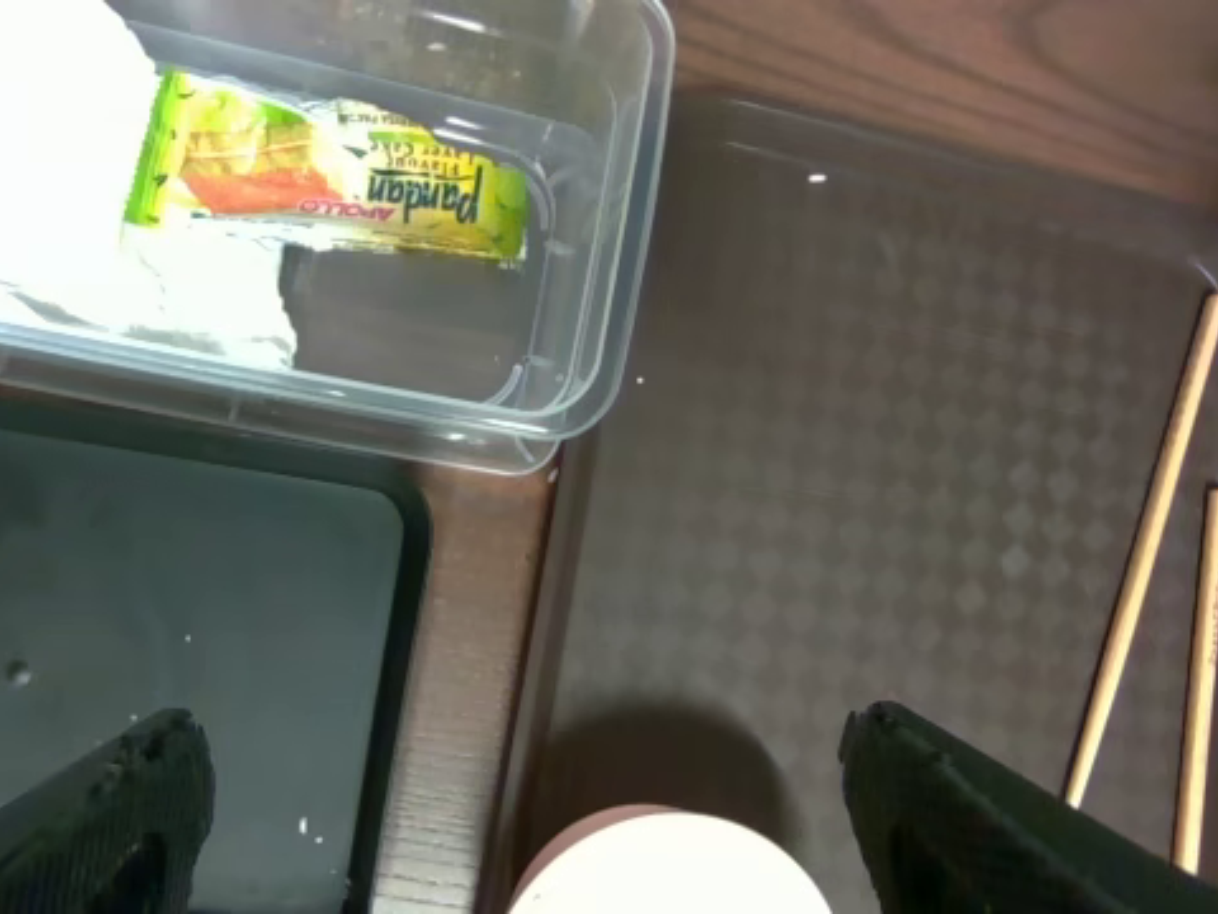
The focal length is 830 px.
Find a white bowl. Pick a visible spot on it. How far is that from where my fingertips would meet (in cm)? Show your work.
Where the fingertips would meet: at (513, 751), depth: about 9.5 cm
White bowl: at (668, 872), depth: about 27.0 cm
Ahead = object depth - fingertip depth = 27.0 - 9.5 = 17.5 cm
Right of the fingertips: about 4.9 cm
Down from the fingertips: about 10.2 cm
Straight-line distance = sqrt(ahead^2 + right^2 + down^2) = sqrt(17.5^2 + 4.9^2 + 10.2^2) = 20.8 cm
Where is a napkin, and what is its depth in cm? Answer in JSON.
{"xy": [36, 153], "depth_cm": 27.1}
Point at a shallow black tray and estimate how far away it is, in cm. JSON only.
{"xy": [36, 610], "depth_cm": 29.1}
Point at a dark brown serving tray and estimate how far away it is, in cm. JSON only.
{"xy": [871, 458], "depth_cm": 33.4}
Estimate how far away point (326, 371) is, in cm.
30.8
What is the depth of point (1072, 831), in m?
0.062
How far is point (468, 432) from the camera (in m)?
0.308
